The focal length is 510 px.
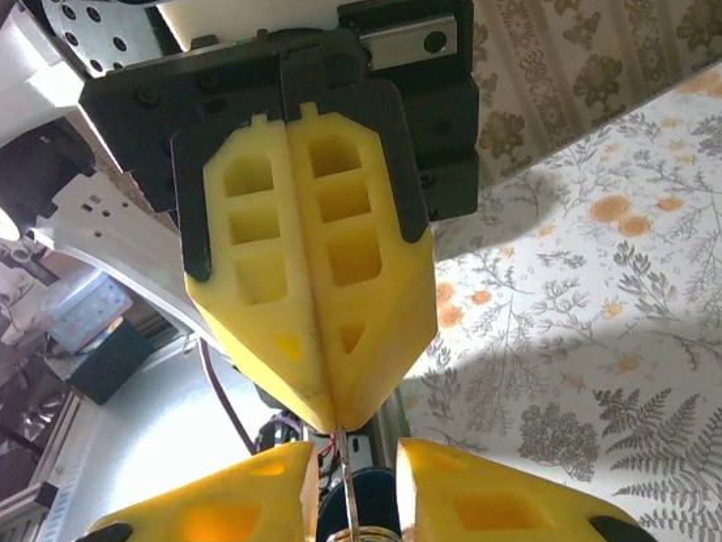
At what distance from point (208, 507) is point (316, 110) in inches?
3.18

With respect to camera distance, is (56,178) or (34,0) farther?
(56,178)

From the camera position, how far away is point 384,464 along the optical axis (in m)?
0.445

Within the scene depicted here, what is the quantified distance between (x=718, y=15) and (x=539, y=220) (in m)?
0.382

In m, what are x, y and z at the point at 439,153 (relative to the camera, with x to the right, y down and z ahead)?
(0.024, -0.035, 0.154)

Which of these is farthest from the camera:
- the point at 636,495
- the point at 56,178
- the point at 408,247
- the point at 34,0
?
the point at 56,178

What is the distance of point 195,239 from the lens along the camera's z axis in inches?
4.07

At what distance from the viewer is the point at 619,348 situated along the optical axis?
425 mm

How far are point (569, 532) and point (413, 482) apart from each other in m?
0.021

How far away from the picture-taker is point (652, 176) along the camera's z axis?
1.769ft

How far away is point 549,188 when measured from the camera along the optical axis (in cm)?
61.4

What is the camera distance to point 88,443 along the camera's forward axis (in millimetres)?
761

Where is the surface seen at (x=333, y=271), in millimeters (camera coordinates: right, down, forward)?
(-5, 0, 101)

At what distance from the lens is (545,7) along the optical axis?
2.068ft

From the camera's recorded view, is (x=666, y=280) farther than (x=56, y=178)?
Yes

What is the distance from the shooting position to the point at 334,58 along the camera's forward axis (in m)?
0.117

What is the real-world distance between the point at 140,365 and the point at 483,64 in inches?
27.31

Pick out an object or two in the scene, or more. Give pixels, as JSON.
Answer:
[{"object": "key", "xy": [347, 485]}]
